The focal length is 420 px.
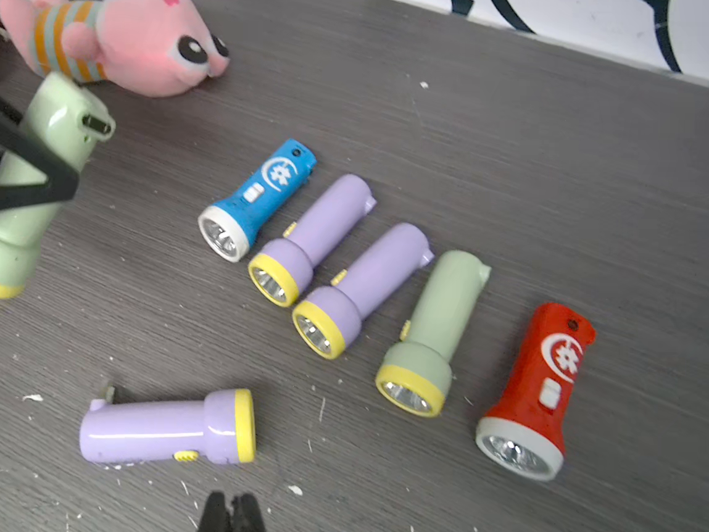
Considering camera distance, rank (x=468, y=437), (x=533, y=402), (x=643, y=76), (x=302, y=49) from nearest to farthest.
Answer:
(x=533, y=402) → (x=468, y=437) → (x=302, y=49) → (x=643, y=76)

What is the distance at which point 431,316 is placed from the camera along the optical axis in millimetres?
324

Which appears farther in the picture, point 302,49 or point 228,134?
point 302,49

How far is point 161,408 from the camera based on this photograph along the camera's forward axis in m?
0.257

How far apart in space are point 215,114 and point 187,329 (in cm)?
21.5

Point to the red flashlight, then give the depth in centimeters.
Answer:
(536, 390), 31.2 centimeters

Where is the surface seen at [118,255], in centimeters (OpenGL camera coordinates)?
(-20.9, 0.9, -32.9)

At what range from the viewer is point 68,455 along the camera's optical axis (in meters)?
0.261

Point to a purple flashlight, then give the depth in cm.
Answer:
[164, 432], 25.1 cm

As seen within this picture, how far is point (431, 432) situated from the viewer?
0.325 m

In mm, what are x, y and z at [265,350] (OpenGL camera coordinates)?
(-72, -63, -323)

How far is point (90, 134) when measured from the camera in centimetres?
19.6

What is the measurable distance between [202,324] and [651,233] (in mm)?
388

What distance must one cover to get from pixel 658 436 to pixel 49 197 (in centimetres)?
42.8

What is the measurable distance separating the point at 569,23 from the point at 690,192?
0.680 ft

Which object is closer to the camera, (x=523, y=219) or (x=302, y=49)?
(x=523, y=219)

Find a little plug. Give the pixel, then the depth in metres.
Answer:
[108, 394], 0.279 metres

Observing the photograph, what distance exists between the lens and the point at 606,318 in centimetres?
39.1

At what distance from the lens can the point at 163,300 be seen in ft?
1.054

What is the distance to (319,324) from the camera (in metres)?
0.299
